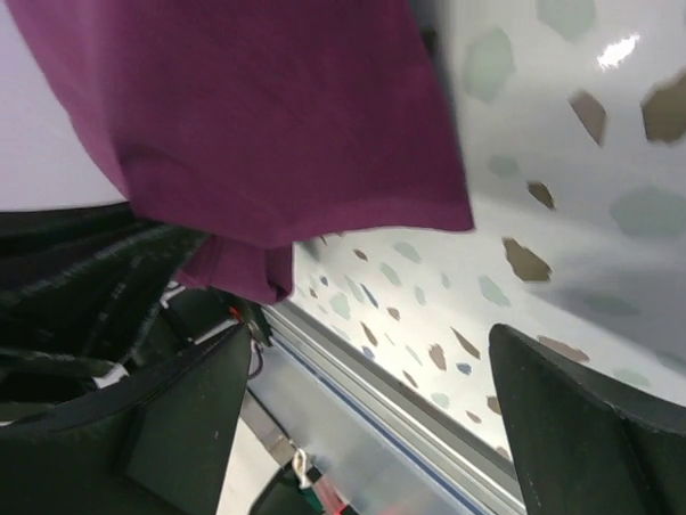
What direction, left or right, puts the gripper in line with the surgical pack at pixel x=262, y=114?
left

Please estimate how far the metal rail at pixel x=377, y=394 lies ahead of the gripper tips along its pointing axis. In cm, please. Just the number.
7.4

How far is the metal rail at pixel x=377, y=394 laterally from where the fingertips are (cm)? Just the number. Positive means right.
+0.4

